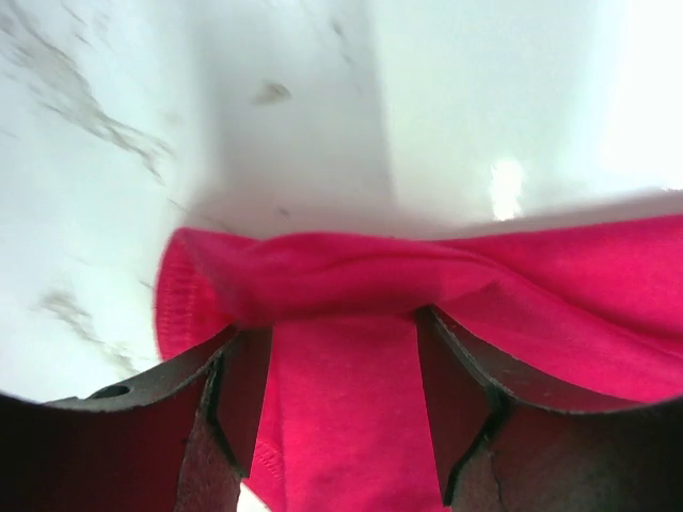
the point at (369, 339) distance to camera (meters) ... 0.152
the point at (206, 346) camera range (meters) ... 0.101
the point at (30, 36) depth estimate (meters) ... 0.119
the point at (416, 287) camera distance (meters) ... 0.137
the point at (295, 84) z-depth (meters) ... 0.123
